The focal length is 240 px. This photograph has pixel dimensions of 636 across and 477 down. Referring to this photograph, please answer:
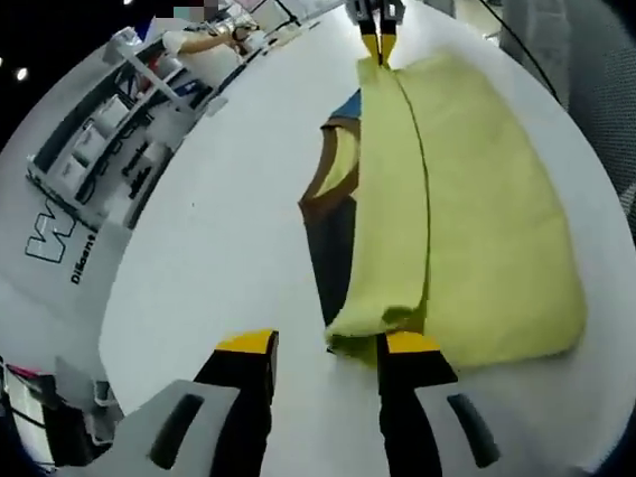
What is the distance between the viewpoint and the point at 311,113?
0.321m

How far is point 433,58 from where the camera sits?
229 mm

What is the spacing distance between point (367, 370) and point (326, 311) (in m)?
0.051

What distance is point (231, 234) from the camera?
279 millimetres

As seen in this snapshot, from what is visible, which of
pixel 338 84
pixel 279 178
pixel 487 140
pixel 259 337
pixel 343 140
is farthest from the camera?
pixel 338 84

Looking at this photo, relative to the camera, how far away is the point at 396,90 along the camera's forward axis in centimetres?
23.1

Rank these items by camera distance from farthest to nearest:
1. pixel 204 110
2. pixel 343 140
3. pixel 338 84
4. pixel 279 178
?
pixel 204 110 > pixel 338 84 > pixel 279 178 > pixel 343 140

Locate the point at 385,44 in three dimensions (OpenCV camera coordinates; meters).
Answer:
(0.087, -0.248, 0.220)

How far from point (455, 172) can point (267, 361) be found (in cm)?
17.3

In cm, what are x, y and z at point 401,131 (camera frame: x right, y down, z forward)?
(7.9, -10.1, 19.9)

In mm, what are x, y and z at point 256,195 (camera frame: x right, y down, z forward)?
(-77, -54, 289)

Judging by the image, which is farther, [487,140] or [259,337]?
[487,140]

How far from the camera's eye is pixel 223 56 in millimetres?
1121

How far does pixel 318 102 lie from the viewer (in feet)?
1.083

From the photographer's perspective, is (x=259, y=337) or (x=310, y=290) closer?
(x=259, y=337)

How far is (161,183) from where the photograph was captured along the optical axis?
76.3 cm

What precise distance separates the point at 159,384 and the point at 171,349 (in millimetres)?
67

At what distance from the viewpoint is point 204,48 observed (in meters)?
0.981

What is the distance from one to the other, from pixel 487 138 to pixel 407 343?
0.175 m

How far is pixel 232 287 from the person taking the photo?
0.233 meters

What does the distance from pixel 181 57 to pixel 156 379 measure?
171.2 centimetres

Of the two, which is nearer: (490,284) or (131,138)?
(490,284)

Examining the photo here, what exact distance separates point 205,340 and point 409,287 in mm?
212
